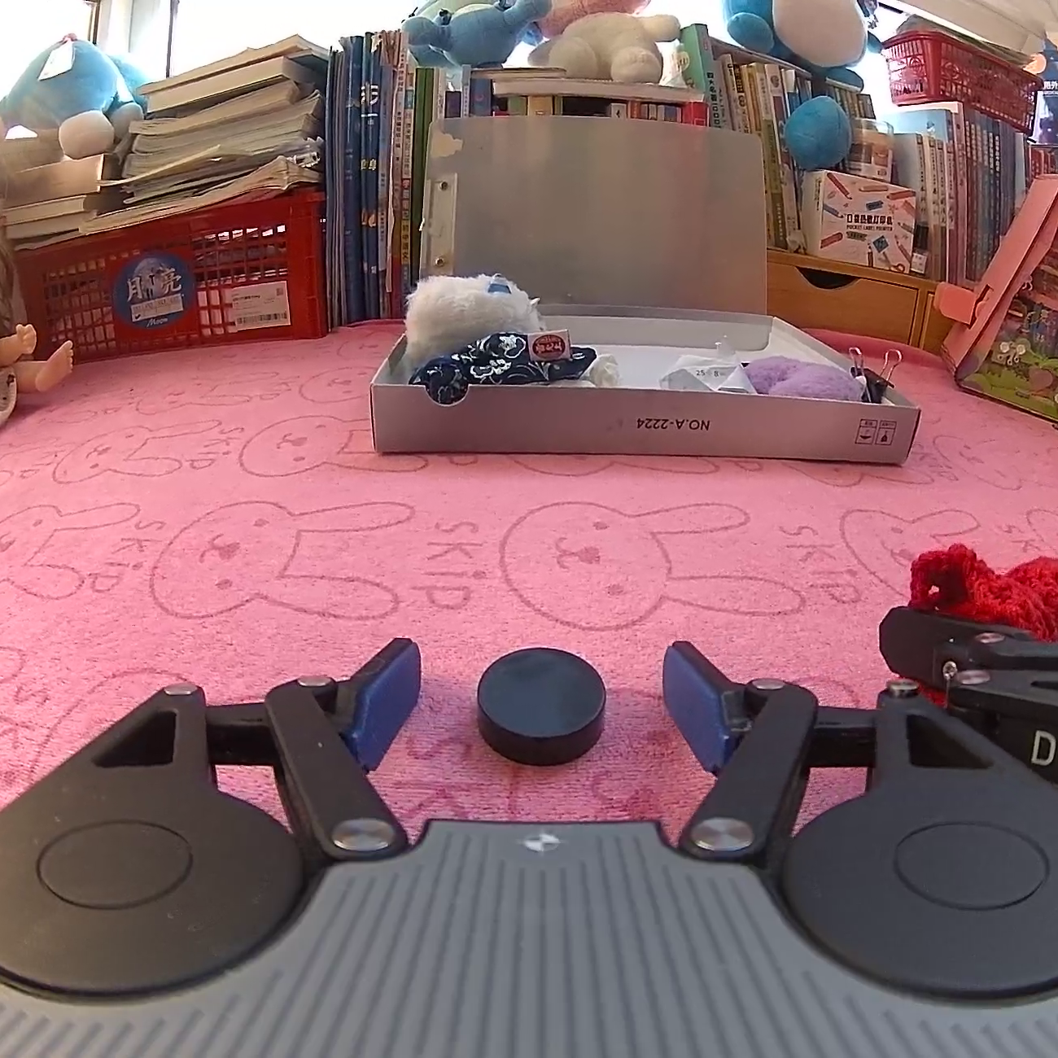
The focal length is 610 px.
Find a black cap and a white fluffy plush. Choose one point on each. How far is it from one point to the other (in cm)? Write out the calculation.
Black cap: pixel (538, 696), depth ≈ 14.8 cm
White fluffy plush: pixel (452, 310), depth ≈ 31.4 cm
Gap in the image plane ≈ 16.2 cm
Depth gap = 31.4 − 14.8 = 16.6 cm
Total distance = √(gap in the image plane² + depth gap²) = √(16.2² + 16.6²) = 23.2 cm
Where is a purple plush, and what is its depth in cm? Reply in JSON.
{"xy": [778, 376], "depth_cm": 33.9}
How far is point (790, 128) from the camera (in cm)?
48.8
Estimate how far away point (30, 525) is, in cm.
22.1
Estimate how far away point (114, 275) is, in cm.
47.3
